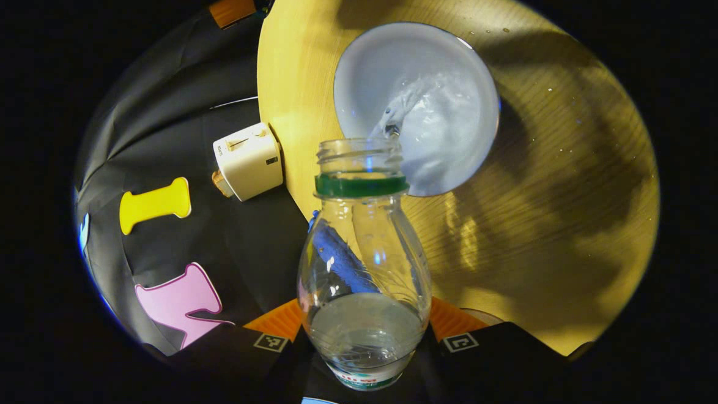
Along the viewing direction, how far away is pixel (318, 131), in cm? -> roughly 25.3 centimetres
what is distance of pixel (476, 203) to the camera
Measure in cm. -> roughly 12.5 centimetres
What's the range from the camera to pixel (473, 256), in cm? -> roughly 14.7 centimetres
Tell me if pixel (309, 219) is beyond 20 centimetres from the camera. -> yes
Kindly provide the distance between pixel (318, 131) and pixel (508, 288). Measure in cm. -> roughly 30.8 centimetres
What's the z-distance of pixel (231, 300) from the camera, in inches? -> roughly 12.9 inches
